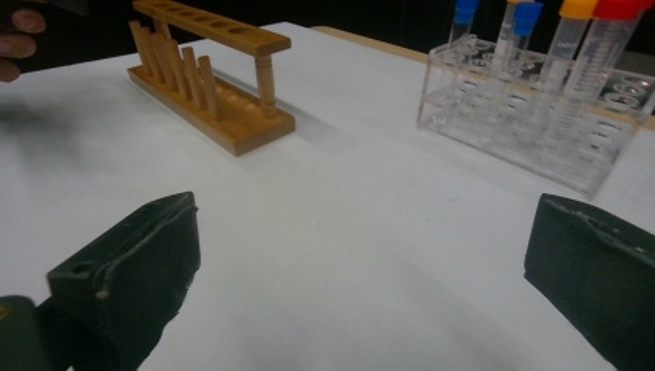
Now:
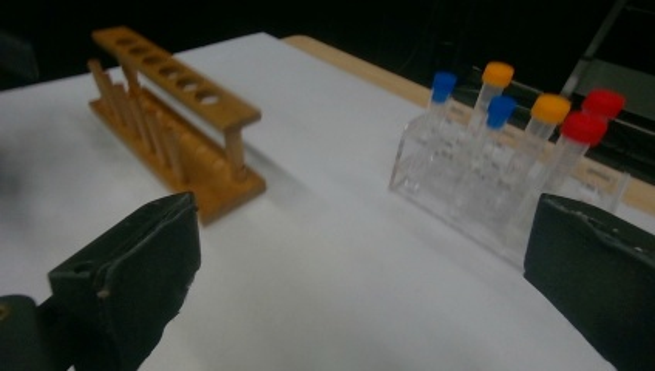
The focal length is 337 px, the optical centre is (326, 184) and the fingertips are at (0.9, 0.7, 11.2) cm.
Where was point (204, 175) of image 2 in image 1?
[237, 113]
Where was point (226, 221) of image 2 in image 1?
[258, 152]
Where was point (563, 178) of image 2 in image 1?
[600, 81]
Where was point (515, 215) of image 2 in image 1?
[550, 132]
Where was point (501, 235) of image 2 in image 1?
[536, 156]
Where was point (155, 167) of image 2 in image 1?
[190, 111]
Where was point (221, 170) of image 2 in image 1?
[253, 111]
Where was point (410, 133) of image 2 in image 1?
[434, 61]
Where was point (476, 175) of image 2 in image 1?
[505, 95]
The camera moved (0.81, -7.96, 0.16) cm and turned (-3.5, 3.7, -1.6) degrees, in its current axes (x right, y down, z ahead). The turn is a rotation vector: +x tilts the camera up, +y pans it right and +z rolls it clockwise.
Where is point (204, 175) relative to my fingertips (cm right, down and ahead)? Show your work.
Match in image 1: (237, 113)
Lens distortion: small
With the camera's turn undone = (237, 113) rotated by (3.5, -3.7, 1.6) degrees = (214, 87)
Disparity in y = 87 − 175 = -88 px
Pixels from centre = 87 − 184 = -97 px
Depth = (focal length × move down − pixels from centre × move ahead) ÷ disparity = (337 × (-7.96) − (-97) × 0.16) ÷ (-88) = (-2682.52 − (-15.52)) ÷ (-88) = -2667 ÷ (-88) = 30.3 cm
Right of the camera = (x − centre x) × depth ÷ focal length = (204 − 326) × 30.3 ÷ 337 = -11.0 cm
Down from the camera = (y − centre y) × depth ÷ focal length = (175 − 184) × 30.3 ÷ 337 = -0.8 cm
From the fingertips = (right, down, depth) − fingertips = (-11.0, -0.8, 30.3) − (0.9, 0.7, 11.2) = (-11.9, -1.5, 19.1) cm
Would closing now pinch that exact spot? no
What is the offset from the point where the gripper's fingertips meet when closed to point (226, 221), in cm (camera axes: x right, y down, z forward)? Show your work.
Match in image 1: (258, 152)
Lens distortion: small
With the camera's turn undone = (258, 152) rotated by (3.5, -3.7, 1.6) degrees = (236, 128)
Disparity in y = 128 − 221 = -93 px
Pixels from centre = 128 − 184 = -56 px
Depth = (focal length × move down − pixels from centre × move ahead) ÷ disparity = (337 × (-7.96) − (-56) × 0.16) ÷ (-93) = (-2682.52 − (-8.96)) ÷ (-93) = -2673.56 ÷ (-93) = 28.7 cm
Right of the camera = (x − centre x) × depth ÷ focal length = (226 − 326) × 28.7 ÷ 337 = -8.5 cm
Down from the camera = (y − centre y) × depth ÷ focal length = (221 − 184) × 28.7 ÷ 337 = 3.2 cm
From the fingertips = (right, down, depth) − fingertips = (-8.5, 3.2, 28.7) − (0.9, 0.7, 11.2) = (-9.4, 2.5, 17.5) cm
Would closing now pinch that exact spot? no
